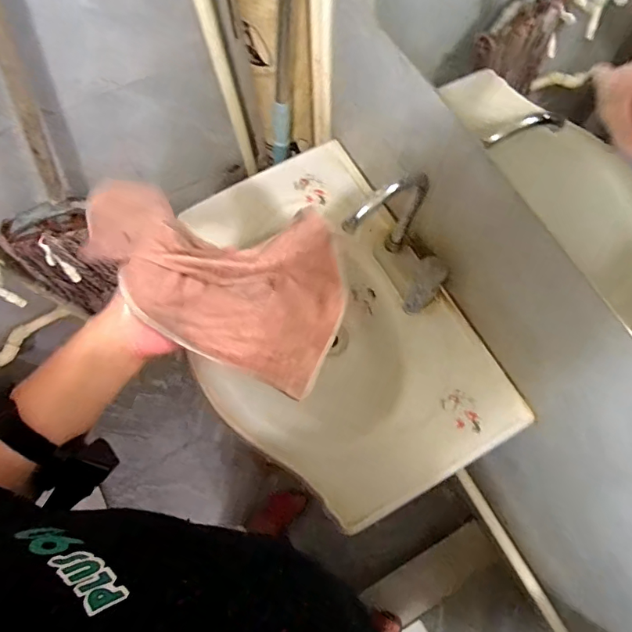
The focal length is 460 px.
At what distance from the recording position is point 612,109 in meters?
0.557

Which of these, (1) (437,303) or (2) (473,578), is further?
(2) (473,578)

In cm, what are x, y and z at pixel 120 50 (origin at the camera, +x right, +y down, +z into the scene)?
(-31.7, -43.0, 73.7)

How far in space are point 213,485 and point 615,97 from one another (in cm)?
129.8

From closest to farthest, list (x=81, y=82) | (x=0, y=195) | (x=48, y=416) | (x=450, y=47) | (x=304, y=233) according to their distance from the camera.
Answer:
(x=48, y=416) → (x=304, y=233) → (x=81, y=82) → (x=0, y=195) → (x=450, y=47)

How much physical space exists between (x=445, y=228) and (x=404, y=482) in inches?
14.76

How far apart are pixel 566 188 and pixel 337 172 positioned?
1.258 feet

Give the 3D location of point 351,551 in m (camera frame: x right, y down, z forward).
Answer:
(0.102, 0.673, 1.300)

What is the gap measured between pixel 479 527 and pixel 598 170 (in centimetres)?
97.8

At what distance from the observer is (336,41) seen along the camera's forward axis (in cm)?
69.8

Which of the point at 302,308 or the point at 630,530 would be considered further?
the point at 630,530

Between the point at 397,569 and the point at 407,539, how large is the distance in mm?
84

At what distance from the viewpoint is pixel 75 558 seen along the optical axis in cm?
23.4

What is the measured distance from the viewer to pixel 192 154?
0.996 meters

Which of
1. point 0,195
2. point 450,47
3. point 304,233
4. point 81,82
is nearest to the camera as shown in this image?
point 304,233

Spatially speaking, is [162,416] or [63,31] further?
[162,416]

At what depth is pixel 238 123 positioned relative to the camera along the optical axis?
0.948 m

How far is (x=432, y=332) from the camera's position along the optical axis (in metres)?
0.721

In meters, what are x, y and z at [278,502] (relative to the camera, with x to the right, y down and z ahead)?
(-0.110, 0.554, 1.352)

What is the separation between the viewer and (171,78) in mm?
841

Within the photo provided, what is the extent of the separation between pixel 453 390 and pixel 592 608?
0.523 metres

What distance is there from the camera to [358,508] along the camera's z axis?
65.4 centimetres

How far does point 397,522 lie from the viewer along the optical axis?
1.309 metres
